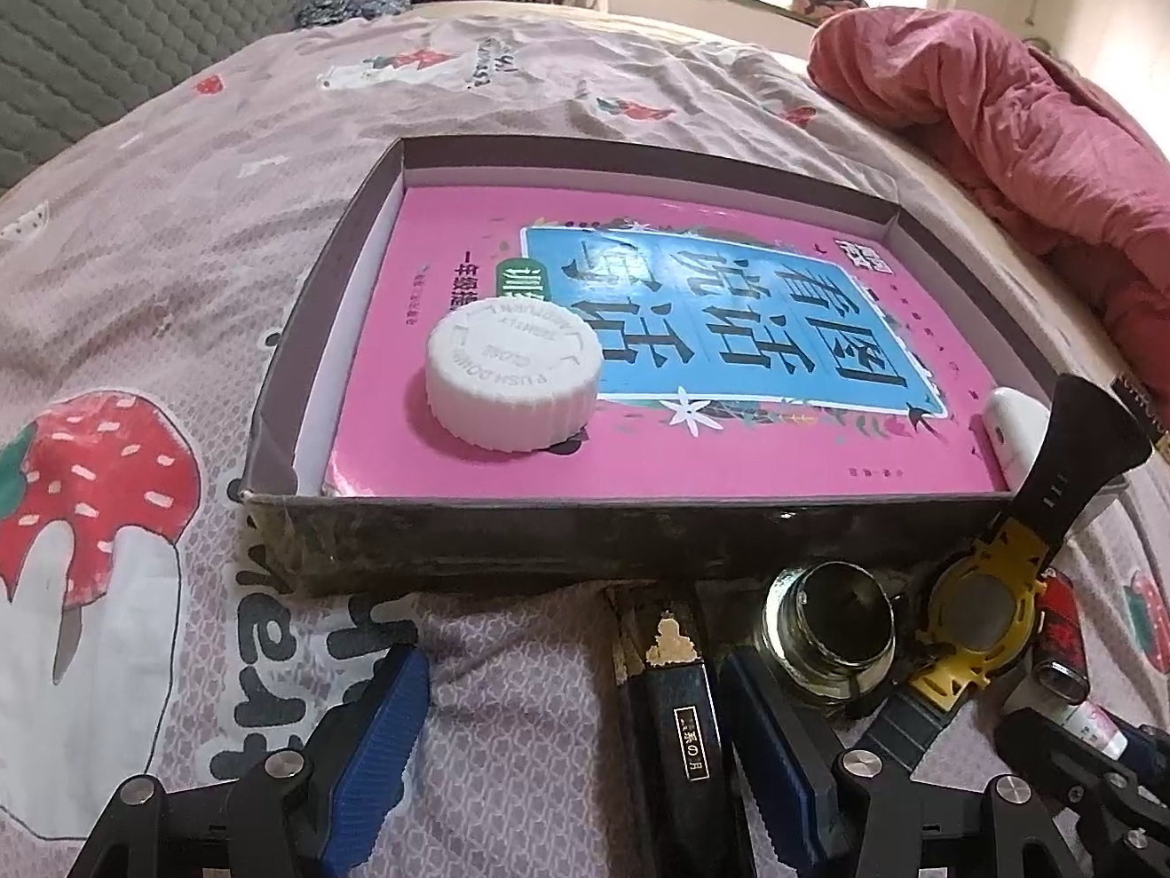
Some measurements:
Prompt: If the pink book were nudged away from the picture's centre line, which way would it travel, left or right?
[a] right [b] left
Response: [a]

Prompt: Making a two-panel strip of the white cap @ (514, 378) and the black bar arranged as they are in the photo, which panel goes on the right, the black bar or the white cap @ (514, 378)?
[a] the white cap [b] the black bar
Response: [b]

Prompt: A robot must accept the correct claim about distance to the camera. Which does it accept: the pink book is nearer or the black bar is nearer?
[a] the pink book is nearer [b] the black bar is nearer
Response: [b]

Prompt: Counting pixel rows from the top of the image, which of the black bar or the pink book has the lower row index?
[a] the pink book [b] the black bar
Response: [a]

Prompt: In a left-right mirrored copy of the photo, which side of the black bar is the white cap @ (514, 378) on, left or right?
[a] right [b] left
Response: [a]

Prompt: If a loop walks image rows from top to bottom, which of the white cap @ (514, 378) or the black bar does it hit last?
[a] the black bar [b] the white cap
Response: [a]

